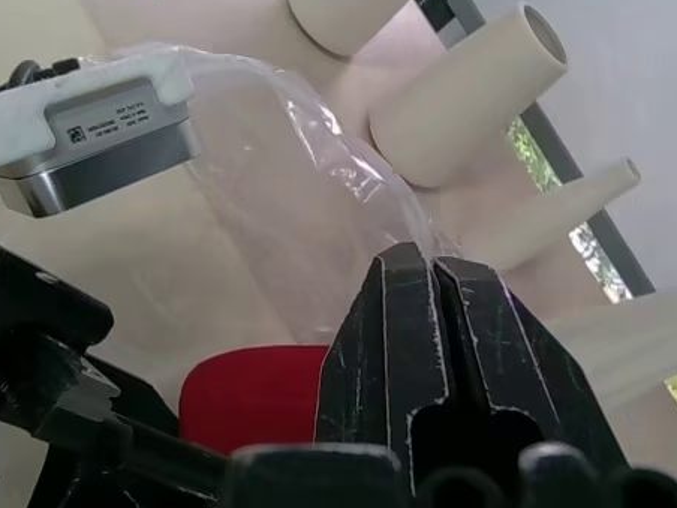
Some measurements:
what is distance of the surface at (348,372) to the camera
2.7 inches
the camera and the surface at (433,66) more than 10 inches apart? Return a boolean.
true
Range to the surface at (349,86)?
17.2 inches
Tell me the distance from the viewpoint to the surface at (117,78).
5.0 inches
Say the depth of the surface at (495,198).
19.9 inches
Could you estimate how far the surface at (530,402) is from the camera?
2.5 inches
